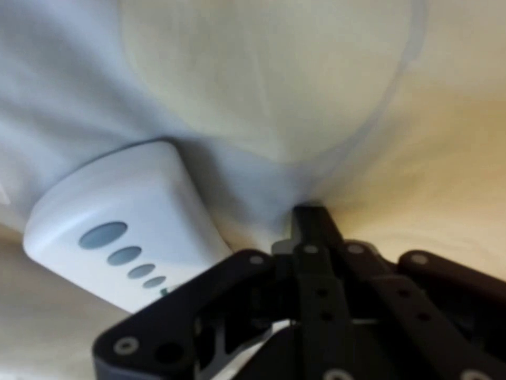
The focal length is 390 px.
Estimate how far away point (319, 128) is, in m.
0.130
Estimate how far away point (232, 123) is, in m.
0.125
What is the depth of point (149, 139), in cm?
12.6
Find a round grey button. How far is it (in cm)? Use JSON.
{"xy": [100, 236], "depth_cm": 12.7}
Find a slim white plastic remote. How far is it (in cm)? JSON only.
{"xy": [121, 234], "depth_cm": 12.8}
